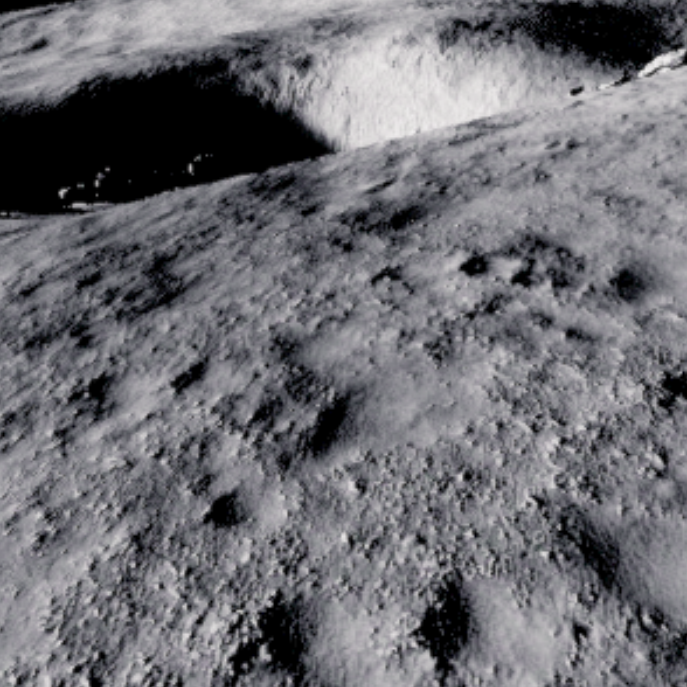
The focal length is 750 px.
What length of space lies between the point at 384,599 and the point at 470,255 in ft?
19.8

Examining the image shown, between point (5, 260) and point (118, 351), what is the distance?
17.8 ft

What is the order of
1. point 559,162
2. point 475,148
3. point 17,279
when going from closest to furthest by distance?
1. point 17,279
2. point 559,162
3. point 475,148

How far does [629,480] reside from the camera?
616 cm

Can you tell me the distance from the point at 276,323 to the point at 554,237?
4.20m

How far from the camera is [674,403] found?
6.96 m

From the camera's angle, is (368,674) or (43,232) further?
(43,232)

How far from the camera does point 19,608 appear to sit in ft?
18.4

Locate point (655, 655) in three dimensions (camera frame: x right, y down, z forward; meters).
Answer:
(1.71, 1.66, 4.86)

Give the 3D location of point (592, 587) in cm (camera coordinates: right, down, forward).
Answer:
(152, 145, 532)

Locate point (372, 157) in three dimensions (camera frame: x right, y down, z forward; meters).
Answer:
(0.64, -4.29, 16.71)

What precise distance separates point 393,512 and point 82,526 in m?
2.50

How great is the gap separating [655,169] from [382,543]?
968 cm

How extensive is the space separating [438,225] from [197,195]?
6.06 metres

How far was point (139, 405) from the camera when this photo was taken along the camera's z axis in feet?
26.0

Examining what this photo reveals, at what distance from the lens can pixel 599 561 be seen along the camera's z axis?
5498 millimetres

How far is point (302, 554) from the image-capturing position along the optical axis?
19.0 feet

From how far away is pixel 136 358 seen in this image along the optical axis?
888cm

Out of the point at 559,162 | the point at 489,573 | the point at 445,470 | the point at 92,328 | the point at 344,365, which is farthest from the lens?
the point at 559,162

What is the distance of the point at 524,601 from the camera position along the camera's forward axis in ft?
17.3

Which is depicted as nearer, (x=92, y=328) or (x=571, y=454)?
(x=571, y=454)

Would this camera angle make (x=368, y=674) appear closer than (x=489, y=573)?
Yes

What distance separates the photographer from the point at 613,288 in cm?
905
